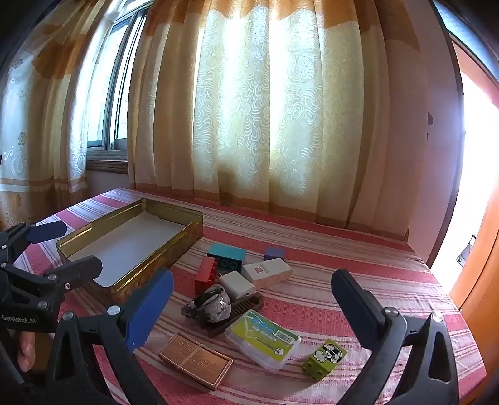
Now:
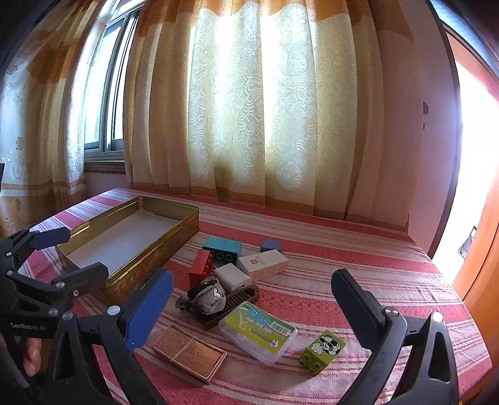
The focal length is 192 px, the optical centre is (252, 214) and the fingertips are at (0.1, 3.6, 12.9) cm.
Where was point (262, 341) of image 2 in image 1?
[267, 349]
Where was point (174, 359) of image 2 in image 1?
[181, 366]
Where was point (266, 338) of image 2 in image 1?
[271, 346]
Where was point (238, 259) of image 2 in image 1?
[242, 267]
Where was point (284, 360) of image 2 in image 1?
[288, 368]
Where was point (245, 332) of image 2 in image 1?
[250, 340]
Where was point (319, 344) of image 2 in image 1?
[321, 352]
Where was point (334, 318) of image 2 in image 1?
[335, 327]
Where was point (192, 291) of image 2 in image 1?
[199, 299]
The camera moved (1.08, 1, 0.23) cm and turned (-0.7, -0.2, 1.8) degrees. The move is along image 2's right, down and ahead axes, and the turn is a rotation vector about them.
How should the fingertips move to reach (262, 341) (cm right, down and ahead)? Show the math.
In image 1: (267, 349)
Lens distortion: too large to triangulate
Estimated depth: about 16.6 cm
Right of the camera: about 1.1 cm
Down from the camera: about 13.1 cm
Offset = (right, down, depth) - fingertips = (1.1, 13.1, 16.6) - (0.1, 3.6, 12.9) = (1.0, 9.5, 3.7) cm
Would the fingertips close on that exact spot? no
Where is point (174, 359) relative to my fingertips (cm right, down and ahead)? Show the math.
In image 1: (181, 366)
Lens distortion: too large to triangulate
Estimated depth: about 13.8 cm
Right of the camera: about -7.7 cm
Down from the camera: about 14.4 cm
Offset = (right, down, depth) - fingertips = (-7.7, 14.4, 13.8) - (0.1, 3.6, 12.9) = (-7.8, 10.8, 0.9) cm
Would the fingertips close on that exact spot? no
